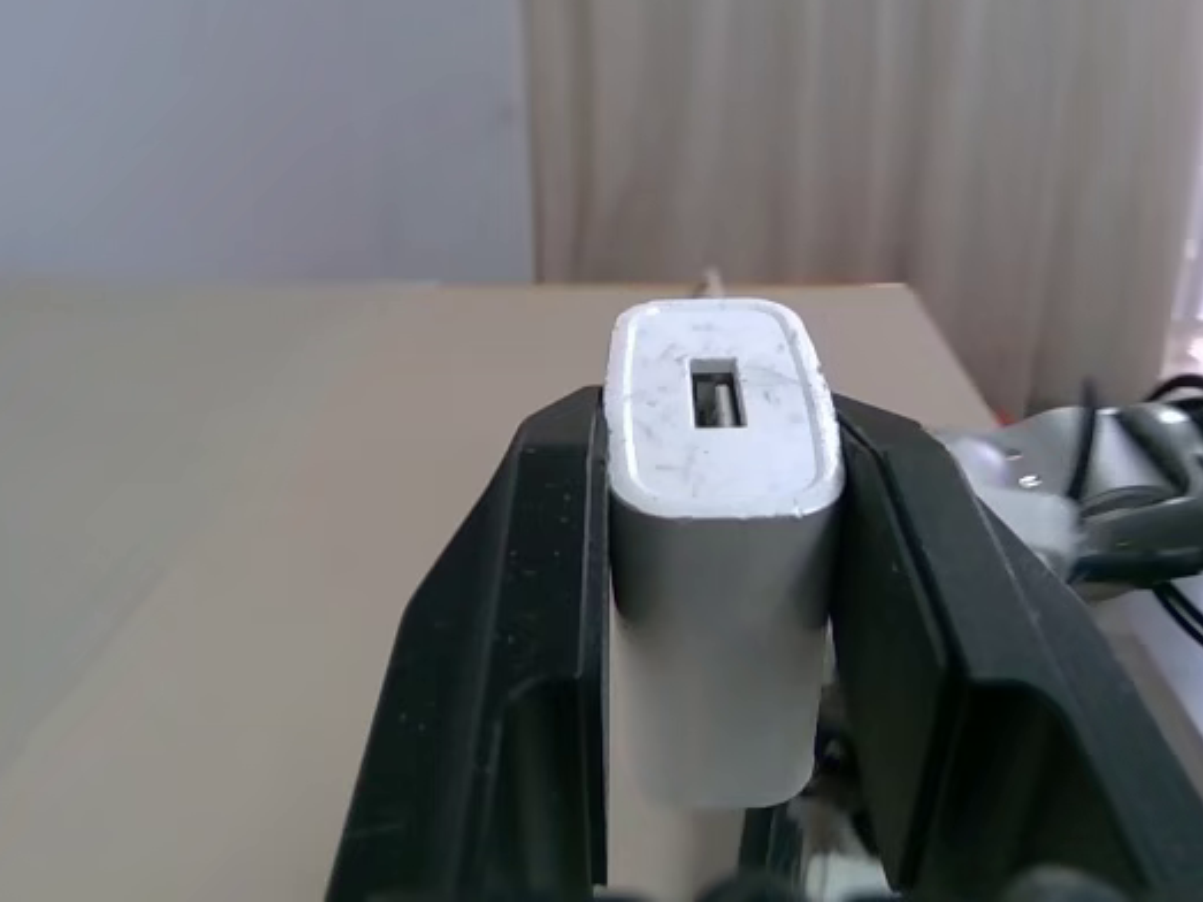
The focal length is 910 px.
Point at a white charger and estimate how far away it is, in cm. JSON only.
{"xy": [721, 532], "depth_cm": 7.9}
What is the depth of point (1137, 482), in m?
0.30
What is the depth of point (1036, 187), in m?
1.48
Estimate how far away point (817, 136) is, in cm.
144.1
